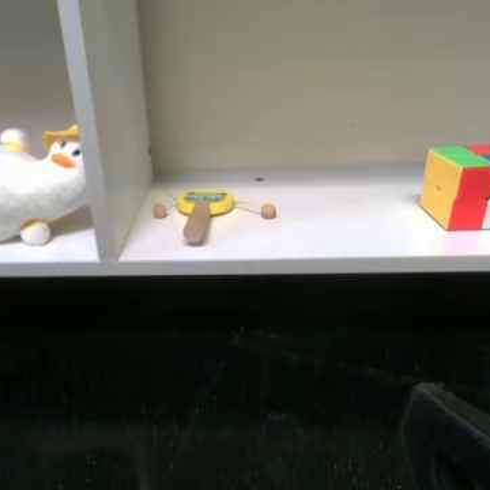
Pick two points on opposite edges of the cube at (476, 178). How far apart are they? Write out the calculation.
Actual size ≈ 6.3 cm
Endpoints: (476, 146), (478, 229)
Apparent size = √((478 − 476)² + (229 − 146)²) = 83 px
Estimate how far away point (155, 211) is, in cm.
37.6
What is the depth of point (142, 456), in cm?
27.8
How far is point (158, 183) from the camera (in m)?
0.448
